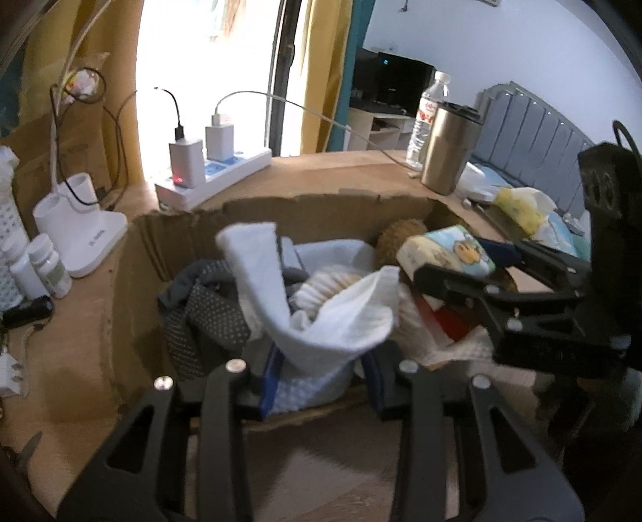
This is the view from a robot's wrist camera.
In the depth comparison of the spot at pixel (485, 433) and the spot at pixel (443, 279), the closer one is the spot at pixel (485, 433).
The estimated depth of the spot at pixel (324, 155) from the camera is 17.7 inches.
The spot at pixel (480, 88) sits 51.3 inches from the camera.
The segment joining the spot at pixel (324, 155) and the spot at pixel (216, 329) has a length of 16.1 inches.
